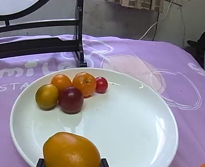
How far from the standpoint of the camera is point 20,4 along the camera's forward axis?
12.37 inches

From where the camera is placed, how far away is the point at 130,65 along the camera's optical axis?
431 millimetres

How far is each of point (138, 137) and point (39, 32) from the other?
0.926m

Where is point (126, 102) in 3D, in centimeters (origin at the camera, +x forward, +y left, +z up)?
(31.8, -4.5, -3.5)

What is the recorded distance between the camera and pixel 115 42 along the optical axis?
54.3 centimetres

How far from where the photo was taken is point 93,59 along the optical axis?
44.8 centimetres

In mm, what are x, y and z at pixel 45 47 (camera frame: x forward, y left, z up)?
(401, 137, 93)

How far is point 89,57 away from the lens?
45.3 centimetres

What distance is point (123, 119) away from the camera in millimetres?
279

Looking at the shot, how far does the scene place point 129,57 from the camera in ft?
1.531

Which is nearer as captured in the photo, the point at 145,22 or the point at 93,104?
the point at 93,104

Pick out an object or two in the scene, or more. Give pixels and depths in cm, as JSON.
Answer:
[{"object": "plate", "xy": [157, 116], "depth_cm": 28.4}]

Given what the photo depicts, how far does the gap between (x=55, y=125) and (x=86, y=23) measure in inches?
35.38

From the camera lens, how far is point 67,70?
33.4 cm

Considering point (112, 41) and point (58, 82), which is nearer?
point (58, 82)

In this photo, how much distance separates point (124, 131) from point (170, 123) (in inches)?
3.05

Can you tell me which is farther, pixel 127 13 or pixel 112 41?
pixel 127 13

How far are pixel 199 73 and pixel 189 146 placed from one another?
0.311 metres
